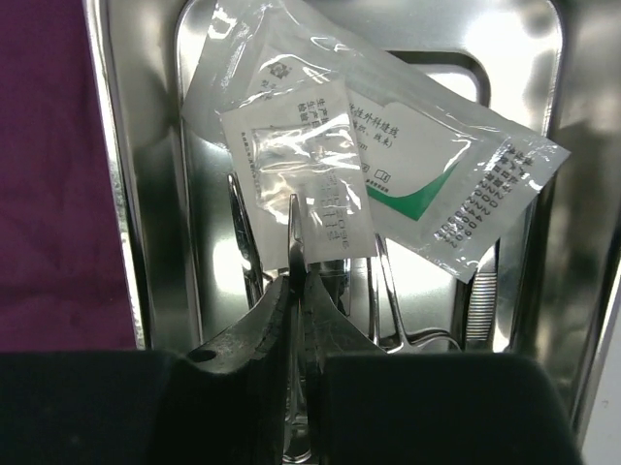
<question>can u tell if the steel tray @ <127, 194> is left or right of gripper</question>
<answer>left</answer>
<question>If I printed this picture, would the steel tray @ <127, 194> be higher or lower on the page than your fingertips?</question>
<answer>higher</answer>
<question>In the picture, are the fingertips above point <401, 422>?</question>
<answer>yes</answer>
